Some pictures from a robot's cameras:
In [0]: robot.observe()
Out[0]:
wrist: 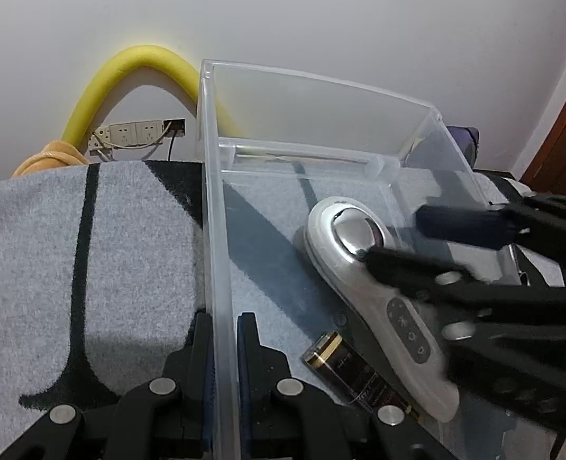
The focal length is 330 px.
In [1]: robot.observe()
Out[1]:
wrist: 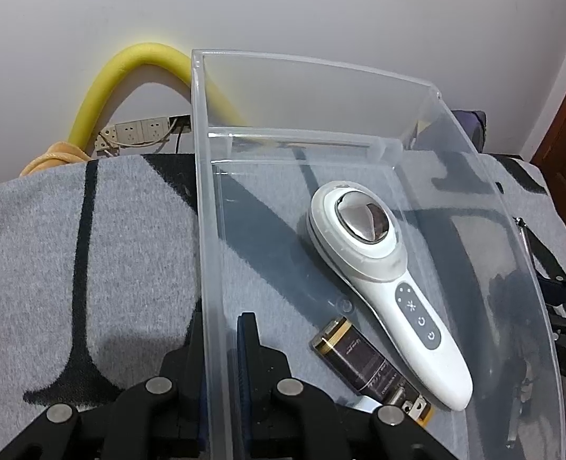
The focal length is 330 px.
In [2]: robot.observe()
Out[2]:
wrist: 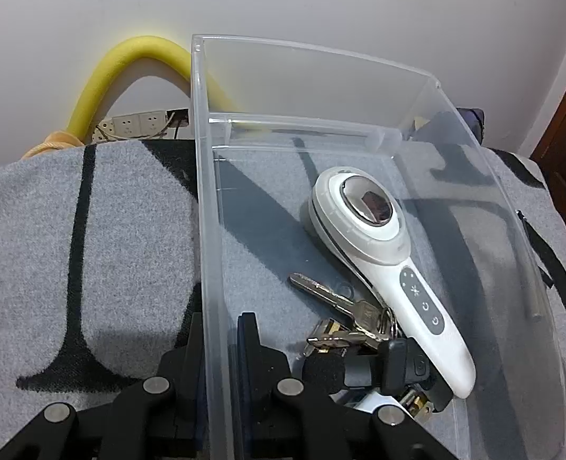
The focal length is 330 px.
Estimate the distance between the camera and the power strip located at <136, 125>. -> around 93.1 centimeters
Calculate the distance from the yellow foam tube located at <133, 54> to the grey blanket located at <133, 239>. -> around 79.5 centimeters
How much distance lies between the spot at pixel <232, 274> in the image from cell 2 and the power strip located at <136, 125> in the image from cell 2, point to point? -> around 95.5 centimeters
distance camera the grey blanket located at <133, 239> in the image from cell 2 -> around 15.9 centimeters
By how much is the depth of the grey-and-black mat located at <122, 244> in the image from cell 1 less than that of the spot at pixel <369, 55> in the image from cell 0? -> 79.9 centimeters
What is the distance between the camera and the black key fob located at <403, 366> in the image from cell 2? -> around 12.4 centimeters
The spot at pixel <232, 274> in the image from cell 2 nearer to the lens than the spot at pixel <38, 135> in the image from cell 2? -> yes
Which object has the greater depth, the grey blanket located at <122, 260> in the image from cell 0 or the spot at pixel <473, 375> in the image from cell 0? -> the grey blanket located at <122, 260> in the image from cell 0
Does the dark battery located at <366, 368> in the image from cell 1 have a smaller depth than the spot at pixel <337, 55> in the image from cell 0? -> yes
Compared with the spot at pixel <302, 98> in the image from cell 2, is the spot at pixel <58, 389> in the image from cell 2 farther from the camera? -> no
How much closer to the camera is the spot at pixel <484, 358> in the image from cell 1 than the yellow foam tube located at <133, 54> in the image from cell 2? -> 55.7 centimeters
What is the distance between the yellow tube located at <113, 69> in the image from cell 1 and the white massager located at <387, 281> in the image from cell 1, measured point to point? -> around 87.7 centimeters
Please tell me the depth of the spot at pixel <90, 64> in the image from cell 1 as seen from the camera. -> around 70.8 centimeters
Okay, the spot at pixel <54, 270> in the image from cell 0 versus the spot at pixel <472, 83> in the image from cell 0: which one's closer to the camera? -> the spot at pixel <54, 270> in the image from cell 0
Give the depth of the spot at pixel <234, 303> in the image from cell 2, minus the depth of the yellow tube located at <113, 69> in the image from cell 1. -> -55.7 centimeters
